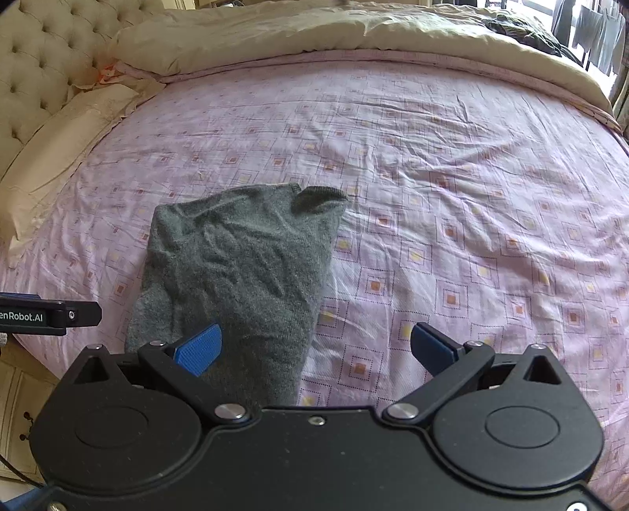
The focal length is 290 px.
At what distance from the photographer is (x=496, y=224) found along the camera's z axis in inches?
12.20

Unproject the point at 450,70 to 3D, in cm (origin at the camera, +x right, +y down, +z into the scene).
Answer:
(33.5, -48.0, 58.2)

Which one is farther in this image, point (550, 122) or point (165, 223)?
point (550, 122)

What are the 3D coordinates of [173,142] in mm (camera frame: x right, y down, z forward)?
(-291, -230, 501)

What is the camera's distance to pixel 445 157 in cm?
38.8

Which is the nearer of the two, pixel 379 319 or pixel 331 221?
pixel 379 319

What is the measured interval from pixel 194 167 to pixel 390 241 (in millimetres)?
342

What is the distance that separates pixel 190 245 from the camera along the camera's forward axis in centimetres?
30.0

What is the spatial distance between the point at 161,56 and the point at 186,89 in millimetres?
224

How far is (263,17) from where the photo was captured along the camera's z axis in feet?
2.649

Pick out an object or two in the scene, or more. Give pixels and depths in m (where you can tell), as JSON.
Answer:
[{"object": "tufted headboard", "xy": [43, 66]}, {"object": "garment", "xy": [244, 267], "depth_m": 0.270}, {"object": "bed", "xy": [451, 196], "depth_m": 0.345}, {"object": "duvet", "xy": [354, 35], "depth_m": 0.603}]

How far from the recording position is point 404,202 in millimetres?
347

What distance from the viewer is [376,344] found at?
0.847 feet

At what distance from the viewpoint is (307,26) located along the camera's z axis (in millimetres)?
620

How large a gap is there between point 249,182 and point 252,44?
559mm

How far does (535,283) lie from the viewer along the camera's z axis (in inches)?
10.31

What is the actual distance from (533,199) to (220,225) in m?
0.416
